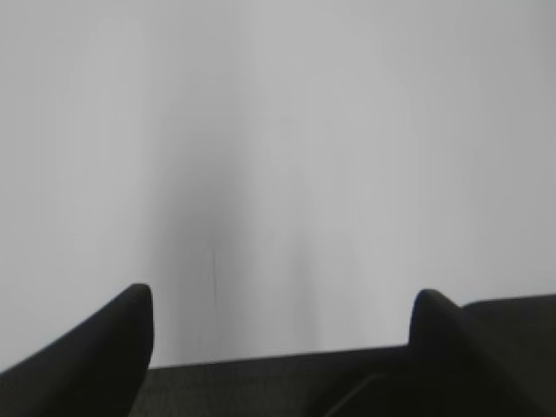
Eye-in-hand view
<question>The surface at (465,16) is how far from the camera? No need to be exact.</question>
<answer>38 cm</answer>
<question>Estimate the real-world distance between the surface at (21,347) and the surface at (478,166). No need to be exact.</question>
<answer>36 cm</answer>
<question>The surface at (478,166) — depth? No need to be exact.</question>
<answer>34 cm</answer>
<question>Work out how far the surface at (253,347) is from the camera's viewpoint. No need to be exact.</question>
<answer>30 cm</answer>
